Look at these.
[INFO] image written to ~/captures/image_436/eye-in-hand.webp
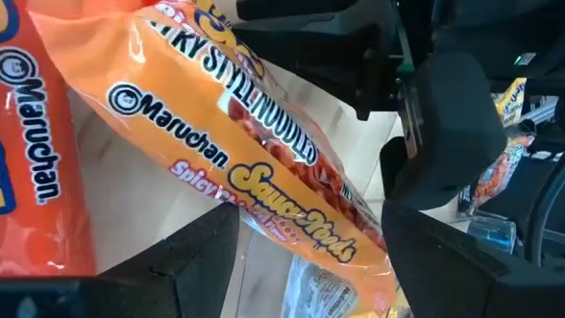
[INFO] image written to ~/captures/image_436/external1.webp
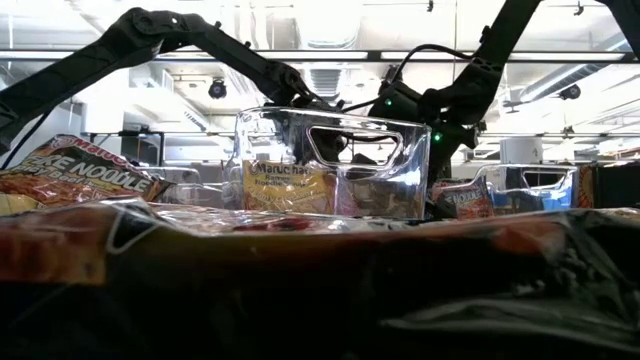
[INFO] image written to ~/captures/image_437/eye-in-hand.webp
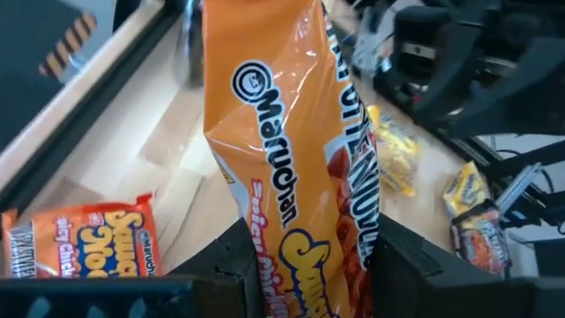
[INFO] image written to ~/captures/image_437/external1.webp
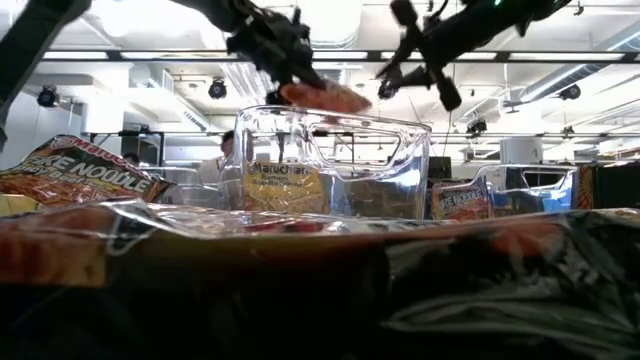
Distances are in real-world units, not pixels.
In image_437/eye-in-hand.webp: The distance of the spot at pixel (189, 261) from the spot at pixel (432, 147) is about 0.67 m.
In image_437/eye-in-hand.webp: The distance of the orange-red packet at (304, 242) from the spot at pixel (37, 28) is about 1.38 m.
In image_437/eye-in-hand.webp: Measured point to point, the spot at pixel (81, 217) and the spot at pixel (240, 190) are 0.25 m apart.
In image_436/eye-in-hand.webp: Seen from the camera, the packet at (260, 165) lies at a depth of 0.10 m.
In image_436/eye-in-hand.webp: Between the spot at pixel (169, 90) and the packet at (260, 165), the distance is 0.04 m.
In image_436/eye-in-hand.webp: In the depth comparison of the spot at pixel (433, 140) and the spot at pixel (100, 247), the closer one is the spot at pixel (433, 140).
